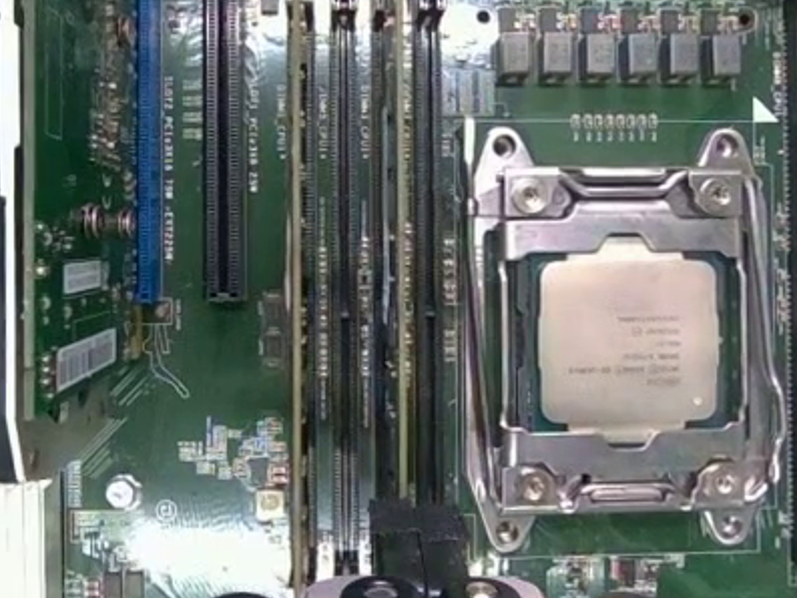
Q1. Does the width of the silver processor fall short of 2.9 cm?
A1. No

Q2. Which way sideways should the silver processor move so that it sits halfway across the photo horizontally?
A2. Left

